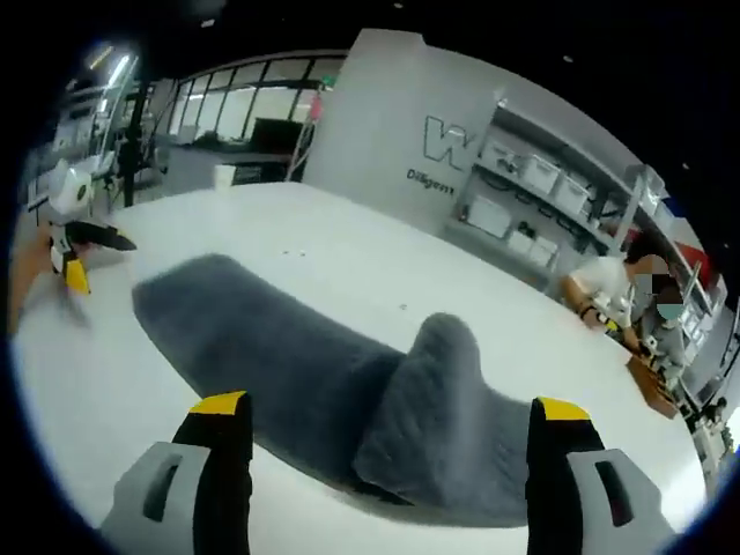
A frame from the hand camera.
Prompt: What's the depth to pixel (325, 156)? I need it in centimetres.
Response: approx. 247.5 centimetres

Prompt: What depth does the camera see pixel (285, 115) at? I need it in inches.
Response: approx. 113.6 inches

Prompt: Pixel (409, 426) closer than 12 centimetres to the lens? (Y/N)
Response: N

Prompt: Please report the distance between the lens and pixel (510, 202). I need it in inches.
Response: approx. 86.3 inches

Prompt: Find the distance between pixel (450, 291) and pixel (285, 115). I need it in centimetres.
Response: approx. 394.7 centimetres

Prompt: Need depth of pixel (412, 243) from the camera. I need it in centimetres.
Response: approx. 73.5 centimetres

